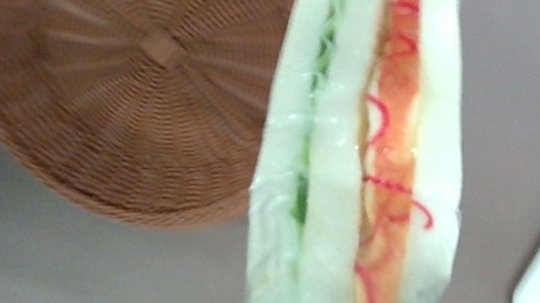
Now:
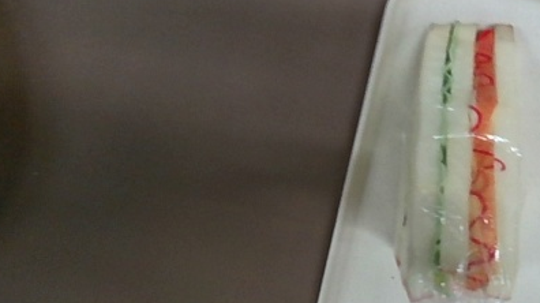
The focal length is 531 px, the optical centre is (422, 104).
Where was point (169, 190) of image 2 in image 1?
hidden
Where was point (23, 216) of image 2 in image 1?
hidden
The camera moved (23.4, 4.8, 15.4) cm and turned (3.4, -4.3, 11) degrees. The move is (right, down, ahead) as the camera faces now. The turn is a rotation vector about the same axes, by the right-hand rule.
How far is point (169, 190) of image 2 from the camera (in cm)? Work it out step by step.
Match in image 1: hidden, so can't triangulate
Estimated depth ≈ 33.2 cm
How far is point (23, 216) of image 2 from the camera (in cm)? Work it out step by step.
Match in image 1: hidden, so can't triangulate
Estimated depth ≈ 33.9 cm
